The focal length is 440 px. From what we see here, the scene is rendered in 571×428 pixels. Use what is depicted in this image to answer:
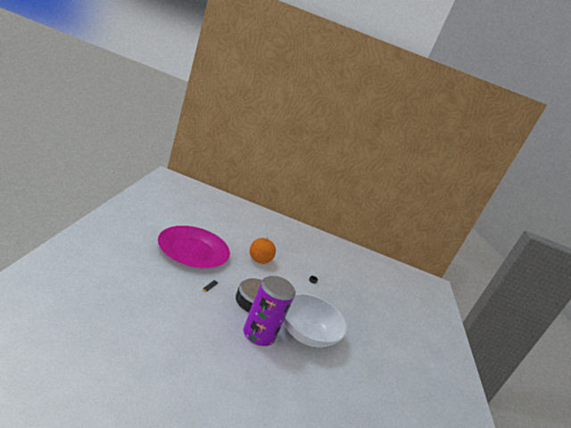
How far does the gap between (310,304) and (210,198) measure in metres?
0.492

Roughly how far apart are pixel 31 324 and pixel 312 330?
50.9 cm

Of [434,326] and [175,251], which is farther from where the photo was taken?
[434,326]

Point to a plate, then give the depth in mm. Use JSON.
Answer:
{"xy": [194, 246], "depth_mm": 1029}

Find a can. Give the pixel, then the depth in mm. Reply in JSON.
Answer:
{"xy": [268, 310], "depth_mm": 783}

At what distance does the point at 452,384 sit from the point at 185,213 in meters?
0.747

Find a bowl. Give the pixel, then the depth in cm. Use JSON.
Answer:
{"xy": [314, 321], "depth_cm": 93.4}

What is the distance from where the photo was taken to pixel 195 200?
124.0cm

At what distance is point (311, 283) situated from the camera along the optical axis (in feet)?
3.511

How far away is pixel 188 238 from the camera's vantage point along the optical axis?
1.051 meters

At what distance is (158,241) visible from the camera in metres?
0.981

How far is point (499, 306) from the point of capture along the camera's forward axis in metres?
1.806

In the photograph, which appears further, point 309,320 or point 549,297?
point 549,297

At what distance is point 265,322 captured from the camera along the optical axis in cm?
79.4

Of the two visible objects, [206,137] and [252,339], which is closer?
[252,339]

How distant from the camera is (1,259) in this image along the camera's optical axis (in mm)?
1792

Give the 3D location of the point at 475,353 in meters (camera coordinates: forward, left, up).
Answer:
(1.912, -0.827, -0.607)

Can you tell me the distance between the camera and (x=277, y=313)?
2.580 ft

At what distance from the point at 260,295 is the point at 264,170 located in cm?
68.0

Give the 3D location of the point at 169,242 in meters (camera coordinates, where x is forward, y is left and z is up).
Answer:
(0.999, 0.264, -0.066)
